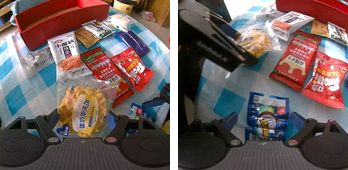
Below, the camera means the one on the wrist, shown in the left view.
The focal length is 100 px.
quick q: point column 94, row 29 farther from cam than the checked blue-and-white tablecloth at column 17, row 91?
Yes.
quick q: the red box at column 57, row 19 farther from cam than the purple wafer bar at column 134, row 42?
No.
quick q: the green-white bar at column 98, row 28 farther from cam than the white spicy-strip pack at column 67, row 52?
Yes.
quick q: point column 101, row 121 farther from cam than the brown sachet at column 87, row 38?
No.
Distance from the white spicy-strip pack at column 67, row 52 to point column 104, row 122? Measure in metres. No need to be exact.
I get 0.15 m.
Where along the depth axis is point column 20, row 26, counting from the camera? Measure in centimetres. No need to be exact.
Around 26 cm.
